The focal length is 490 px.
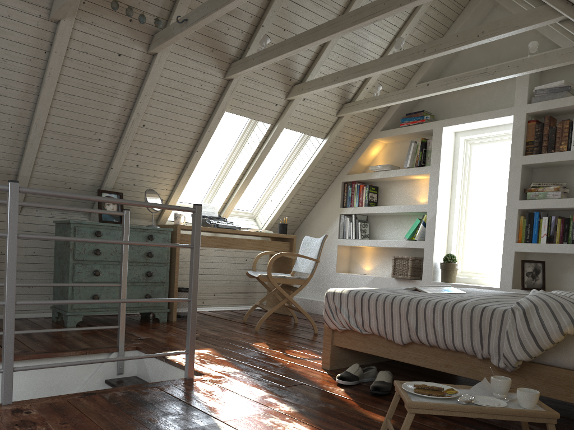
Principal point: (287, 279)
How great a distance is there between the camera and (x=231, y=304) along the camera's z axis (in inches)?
201

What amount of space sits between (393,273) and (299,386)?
2.46 m

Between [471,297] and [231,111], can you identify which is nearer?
[471,297]

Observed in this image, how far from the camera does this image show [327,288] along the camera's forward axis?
17.1 ft

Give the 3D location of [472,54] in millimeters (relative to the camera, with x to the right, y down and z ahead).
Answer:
(1592, -1930, 4224)

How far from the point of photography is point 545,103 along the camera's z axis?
358cm

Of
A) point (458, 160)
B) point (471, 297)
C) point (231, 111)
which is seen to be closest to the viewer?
point (471, 297)

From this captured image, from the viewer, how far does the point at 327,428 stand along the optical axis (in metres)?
1.77

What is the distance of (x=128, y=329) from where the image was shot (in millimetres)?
3574

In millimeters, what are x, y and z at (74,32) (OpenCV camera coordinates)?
(-1264, -1472, 2937)

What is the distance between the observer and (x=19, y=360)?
258 centimetres

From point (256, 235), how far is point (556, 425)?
315 centimetres

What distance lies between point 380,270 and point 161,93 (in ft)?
8.63

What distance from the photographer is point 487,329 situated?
6.37ft

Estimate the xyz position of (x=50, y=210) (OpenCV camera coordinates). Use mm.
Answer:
(-1871, -544, 3895)

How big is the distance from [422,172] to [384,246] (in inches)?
29.8

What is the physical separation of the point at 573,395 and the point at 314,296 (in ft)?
12.0

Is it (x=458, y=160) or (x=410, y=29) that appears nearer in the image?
(x=410, y=29)

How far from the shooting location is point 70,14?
2815 mm

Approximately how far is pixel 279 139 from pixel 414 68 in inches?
53.2

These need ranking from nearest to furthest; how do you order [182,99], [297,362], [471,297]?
[471,297], [297,362], [182,99]

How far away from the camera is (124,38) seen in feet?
10.1

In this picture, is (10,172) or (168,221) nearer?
(10,172)
